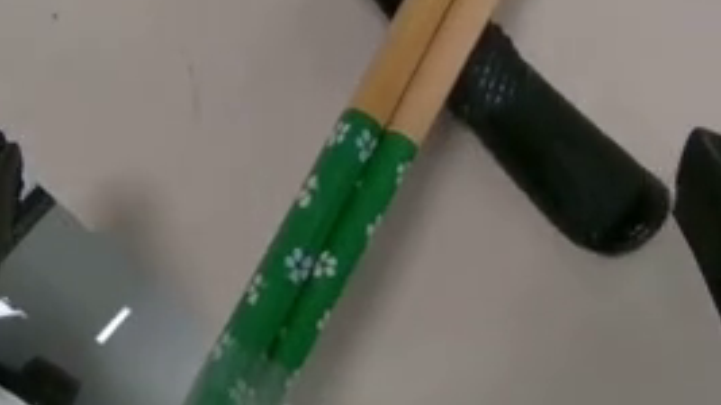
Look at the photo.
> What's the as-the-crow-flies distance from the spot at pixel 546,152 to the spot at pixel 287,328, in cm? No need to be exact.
6 centimetres
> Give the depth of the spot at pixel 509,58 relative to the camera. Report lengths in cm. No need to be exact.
16 centimetres
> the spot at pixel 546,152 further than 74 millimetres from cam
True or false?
True
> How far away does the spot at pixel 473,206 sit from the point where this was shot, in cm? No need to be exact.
18 centimetres
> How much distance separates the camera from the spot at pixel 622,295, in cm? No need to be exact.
18 centimetres
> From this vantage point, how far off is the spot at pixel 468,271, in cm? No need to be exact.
18 centimetres
